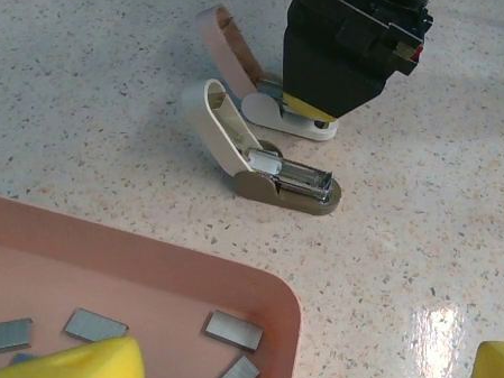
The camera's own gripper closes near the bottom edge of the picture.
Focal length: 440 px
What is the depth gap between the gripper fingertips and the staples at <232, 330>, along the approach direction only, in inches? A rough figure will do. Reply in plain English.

To be level with the staples at <232, 330>, the gripper must still advance 4 in.

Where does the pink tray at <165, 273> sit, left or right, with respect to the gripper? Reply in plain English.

Relative to the gripper, the pink tray at <165, 273> is on the left.

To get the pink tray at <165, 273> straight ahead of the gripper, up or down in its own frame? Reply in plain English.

In the gripper's frame, pointing straight at the pink tray at <165, 273> requires the gripper to move down.

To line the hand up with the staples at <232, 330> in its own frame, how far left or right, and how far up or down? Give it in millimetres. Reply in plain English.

To line the gripper up with the staples at <232, 330> in its own frame, it should move 37 mm left and 82 mm down.

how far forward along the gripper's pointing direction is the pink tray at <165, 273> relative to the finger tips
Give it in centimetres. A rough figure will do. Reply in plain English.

Moving straight along its axis, the tool tip reaches the level of the pink tray at <165, 273> after 11 cm.

